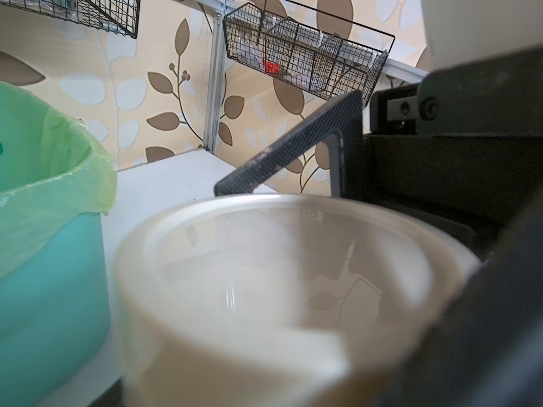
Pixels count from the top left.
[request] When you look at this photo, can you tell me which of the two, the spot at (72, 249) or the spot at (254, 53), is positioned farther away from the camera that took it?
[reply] The farther one is the spot at (254, 53).
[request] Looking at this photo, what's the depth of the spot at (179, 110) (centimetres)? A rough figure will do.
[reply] Roughly 72 centimeters.
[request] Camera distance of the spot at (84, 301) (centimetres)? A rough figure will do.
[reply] Looks like 25 centimeters.
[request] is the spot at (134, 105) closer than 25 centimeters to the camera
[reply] no
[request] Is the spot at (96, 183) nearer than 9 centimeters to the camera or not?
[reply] no
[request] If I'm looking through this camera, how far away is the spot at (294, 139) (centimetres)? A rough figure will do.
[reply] Estimated at 11 centimeters.
